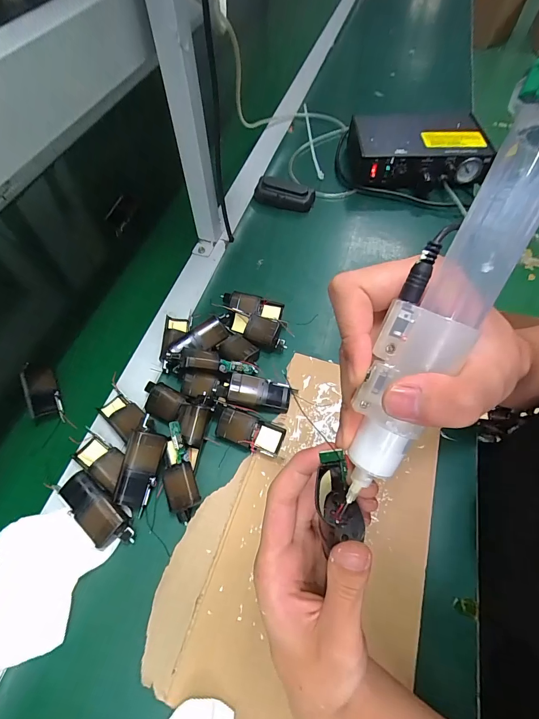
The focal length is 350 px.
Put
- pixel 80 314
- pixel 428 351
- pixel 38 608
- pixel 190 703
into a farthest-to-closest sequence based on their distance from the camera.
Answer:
pixel 80 314
pixel 38 608
pixel 190 703
pixel 428 351

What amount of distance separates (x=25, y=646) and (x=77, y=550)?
81 millimetres

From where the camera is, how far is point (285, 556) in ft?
0.608

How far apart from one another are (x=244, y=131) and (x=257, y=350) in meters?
0.523

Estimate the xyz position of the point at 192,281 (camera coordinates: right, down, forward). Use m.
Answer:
(-0.120, -0.121, 0.539)

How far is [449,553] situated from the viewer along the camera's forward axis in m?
0.337

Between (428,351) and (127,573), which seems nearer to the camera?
(428,351)

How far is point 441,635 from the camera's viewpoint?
312mm

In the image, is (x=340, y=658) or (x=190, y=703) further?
(x=190, y=703)

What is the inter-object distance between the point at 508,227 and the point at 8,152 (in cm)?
74.0

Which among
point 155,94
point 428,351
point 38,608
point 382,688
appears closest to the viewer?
point 428,351

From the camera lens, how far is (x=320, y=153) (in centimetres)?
73.9

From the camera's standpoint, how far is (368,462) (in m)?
0.163

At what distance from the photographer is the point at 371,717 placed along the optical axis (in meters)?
0.200

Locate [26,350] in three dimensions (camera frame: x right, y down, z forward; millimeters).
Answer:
(-630, -22, 890)

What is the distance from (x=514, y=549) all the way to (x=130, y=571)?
1.132ft

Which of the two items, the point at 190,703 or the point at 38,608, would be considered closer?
the point at 190,703

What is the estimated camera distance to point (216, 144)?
494 millimetres

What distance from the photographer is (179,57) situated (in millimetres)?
386

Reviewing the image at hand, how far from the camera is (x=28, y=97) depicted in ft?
1.640

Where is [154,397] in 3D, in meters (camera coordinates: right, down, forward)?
(-0.139, 0.046, 0.416)

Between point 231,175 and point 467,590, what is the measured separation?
88.9 centimetres

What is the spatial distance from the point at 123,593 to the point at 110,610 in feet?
0.052
